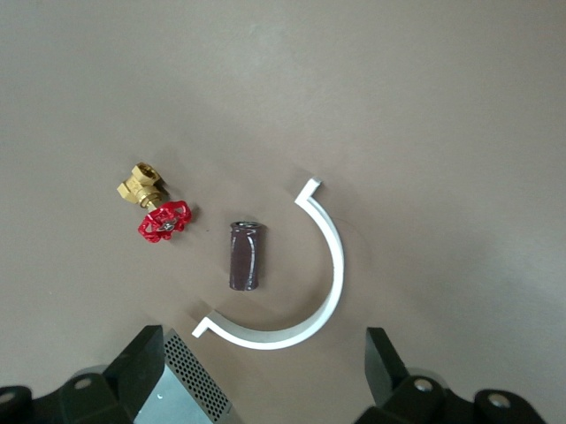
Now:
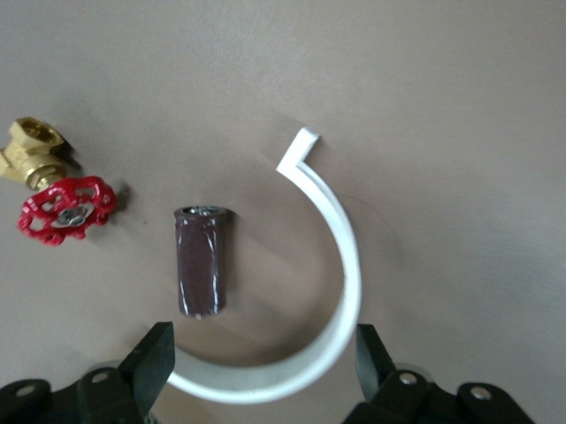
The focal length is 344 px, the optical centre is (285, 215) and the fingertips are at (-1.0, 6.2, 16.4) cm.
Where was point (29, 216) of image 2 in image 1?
[147, 224]
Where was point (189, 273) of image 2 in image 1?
[238, 263]
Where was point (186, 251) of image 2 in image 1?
[236, 249]
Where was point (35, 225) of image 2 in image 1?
[148, 229]
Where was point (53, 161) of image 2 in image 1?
[155, 190]
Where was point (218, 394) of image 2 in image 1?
[251, 344]
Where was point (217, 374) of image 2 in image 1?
[250, 333]
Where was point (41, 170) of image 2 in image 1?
[149, 196]
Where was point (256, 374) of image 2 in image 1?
[275, 334]
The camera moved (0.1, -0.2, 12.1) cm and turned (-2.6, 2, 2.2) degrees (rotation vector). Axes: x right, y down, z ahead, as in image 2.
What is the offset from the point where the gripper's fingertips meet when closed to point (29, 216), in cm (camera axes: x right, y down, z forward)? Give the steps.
In image 1: (147, 224)
Lens distortion: small
Without the rotation = (147, 224) rotated by (2.6, -2, -2.2) degrees = (133, 214)
Disparity in x = 133 - 29 = 104 px
Pixels from centre = 133 - 285 = -152 px
Depth = (focal length × move right - pixels from centre × move ahead) / disparity = (344 × 0.1 - (-152) × 12.1) / 104 = (34.4 - (-1839.2)) / 104 = 1873.6 / 104 = 18.0 cm
Right of the camera ≈ -13.6 cm
Down from the camera ≈ 0.1 cm
From the fingertips = (right, down, depth) - fingertips = (-13.6, 0.1, 18.0) - (-1.0, 6.2, 16.4) = (-12.6, -6.1, 1.6) cm
Is that point where the fingertips would close? no
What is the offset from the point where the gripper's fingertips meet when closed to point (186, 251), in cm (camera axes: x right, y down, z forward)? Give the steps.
In image 1: (236, 249)
Lens distortion: small
Without the rotation = (236, 249) rotated by (2.6, -2, -2.2) degrees = (225, 236)
Disparity in x = 225 - 186 = 39 px
Pixels from centre = 225 - 285 = -60 px
Depth = (focal length × move right - pixels from centre × move ahead) / disparity = (344 × 0.1 - (-60) × 12.1) / 39 = (34.4 - (-726)) / 39 = 760.4 / 39 = 19.5 cm
Right of the camera = (x - centre x) × depth / focal length = (186 - 285) × 19.5 / 344 = -5.6 cm
Down from the camera = (y - centre y) × depth / focal length = (251 - 215) × 19.5 / 344 = 2.0 cm
From the fingertips = (right, down, depth) - fingertips = (-5.6, 2.0, 19.5) - (-1.0, 6.2, 16.4) = (-4.6, -4.2, 3.1) cm
Is that point where the fingertips would close? no
